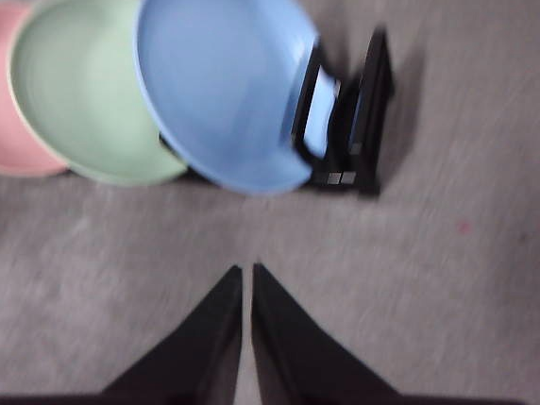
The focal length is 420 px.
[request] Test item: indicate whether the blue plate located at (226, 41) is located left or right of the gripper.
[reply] Left
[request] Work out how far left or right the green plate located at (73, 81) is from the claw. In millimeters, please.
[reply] 164 mm to the left
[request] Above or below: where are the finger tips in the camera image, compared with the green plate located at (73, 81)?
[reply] Below
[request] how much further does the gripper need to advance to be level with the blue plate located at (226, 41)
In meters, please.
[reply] 0.277 m
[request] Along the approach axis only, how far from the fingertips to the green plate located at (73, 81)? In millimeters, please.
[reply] 308 mm
